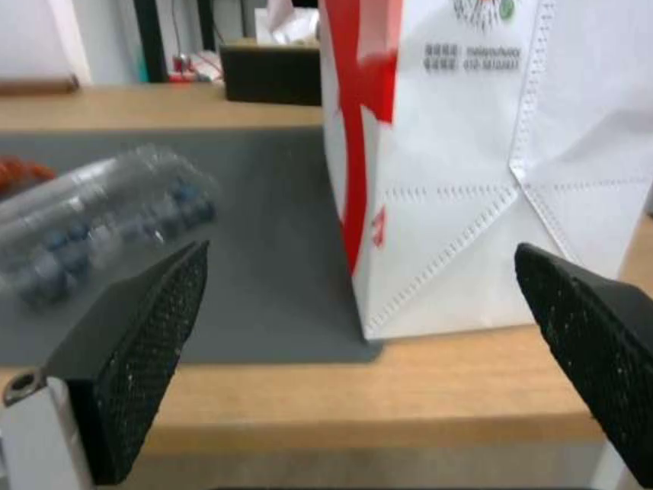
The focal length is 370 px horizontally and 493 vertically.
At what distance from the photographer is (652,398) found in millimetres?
71

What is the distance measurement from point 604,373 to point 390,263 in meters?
0.165

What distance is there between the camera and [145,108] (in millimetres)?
676

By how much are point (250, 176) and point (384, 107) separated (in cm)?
30.4

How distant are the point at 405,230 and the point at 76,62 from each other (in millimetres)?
842

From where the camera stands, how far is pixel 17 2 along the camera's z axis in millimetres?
687

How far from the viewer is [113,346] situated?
0.072m

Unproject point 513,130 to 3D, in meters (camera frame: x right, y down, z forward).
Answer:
(0.111, -0.051, 0.217)

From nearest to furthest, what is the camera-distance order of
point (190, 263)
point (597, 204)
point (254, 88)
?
point (190, 263)
point (597, 204)
point (254, 88)

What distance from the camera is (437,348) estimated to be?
0.273 m

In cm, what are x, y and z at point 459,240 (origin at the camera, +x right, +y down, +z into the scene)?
(8.8, -0.2, 24.4)

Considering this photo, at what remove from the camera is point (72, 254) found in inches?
13.51

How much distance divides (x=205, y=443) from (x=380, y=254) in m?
0.145

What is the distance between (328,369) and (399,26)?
17.2cm

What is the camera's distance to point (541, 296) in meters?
0.107

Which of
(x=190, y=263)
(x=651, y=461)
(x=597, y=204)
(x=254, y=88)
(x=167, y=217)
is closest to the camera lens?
(x=651, y=461)

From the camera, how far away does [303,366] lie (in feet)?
0.870

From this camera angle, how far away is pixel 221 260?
354mm

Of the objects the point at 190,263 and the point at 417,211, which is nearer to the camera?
the point at 190,263

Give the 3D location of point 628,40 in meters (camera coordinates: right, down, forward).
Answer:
(0.169, -0.086, 0.201)

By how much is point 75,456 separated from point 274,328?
0.231 m

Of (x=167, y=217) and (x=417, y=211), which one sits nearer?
(x=417, y=211)

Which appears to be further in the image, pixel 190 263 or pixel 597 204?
pixel 597 204
